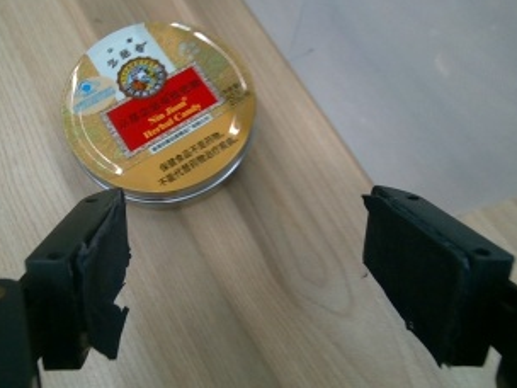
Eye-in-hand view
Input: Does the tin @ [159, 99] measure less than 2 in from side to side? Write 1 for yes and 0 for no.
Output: 0
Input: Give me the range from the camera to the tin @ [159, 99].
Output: 132 mm
